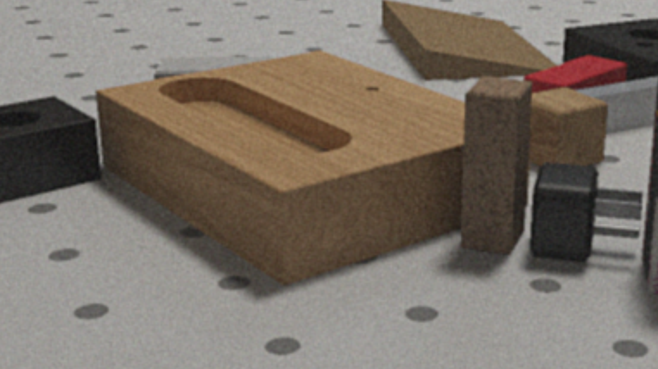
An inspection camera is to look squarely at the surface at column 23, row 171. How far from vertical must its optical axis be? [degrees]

90 degrees.

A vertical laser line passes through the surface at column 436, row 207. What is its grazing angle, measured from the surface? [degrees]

0 degrees.

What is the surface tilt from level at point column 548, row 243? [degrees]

88 degrees.

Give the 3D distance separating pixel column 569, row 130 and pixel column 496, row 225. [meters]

0.096 m.

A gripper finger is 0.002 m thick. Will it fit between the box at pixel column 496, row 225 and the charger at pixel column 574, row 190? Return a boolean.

True

